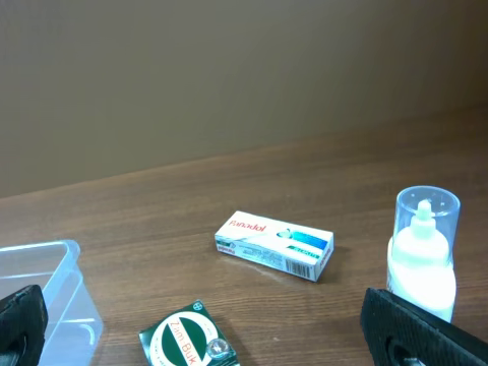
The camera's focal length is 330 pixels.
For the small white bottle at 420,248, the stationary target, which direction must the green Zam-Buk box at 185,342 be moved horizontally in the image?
right

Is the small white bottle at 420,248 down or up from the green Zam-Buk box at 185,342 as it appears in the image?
up

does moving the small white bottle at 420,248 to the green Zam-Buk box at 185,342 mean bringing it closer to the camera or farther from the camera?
farther

